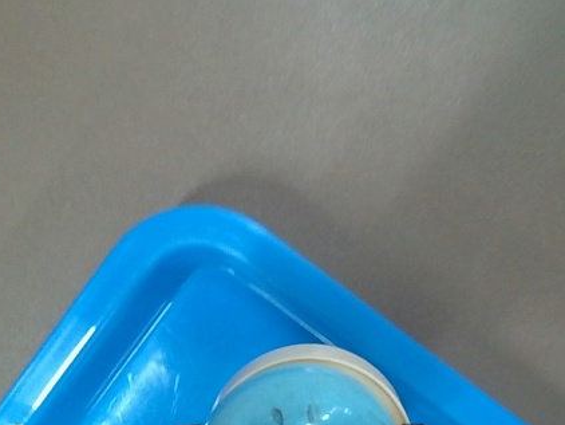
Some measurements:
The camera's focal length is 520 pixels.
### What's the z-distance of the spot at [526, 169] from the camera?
20.2cm.

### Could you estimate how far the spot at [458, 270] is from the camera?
20.5cm.

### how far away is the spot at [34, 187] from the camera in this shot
21.2cm.

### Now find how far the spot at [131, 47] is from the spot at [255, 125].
5.5cm.

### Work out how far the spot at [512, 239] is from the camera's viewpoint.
20.3cm.

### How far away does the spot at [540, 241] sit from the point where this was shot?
20.3cm.

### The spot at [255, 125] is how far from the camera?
20.8cm.

